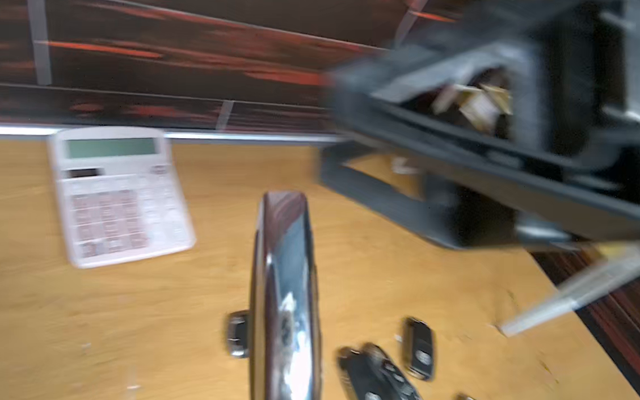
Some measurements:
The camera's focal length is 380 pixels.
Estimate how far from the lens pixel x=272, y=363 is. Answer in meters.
0.066 meters
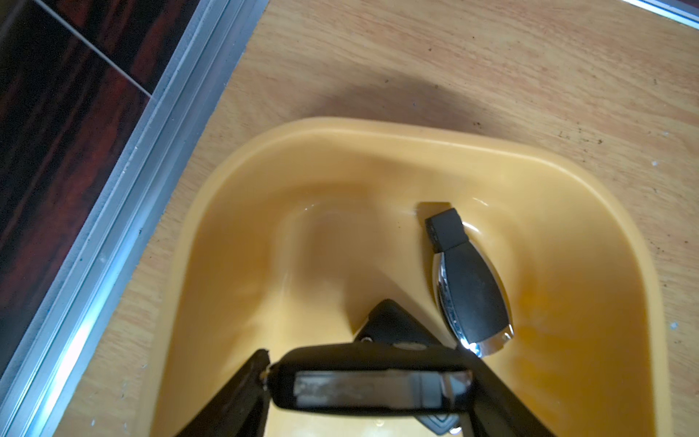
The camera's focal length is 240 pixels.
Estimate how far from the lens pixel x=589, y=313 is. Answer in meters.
0.107 meters
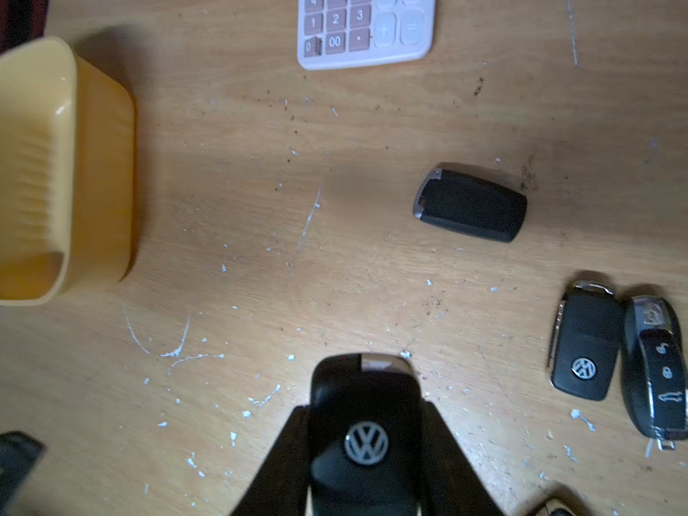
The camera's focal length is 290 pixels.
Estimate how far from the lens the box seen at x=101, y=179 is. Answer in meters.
0.292 meters
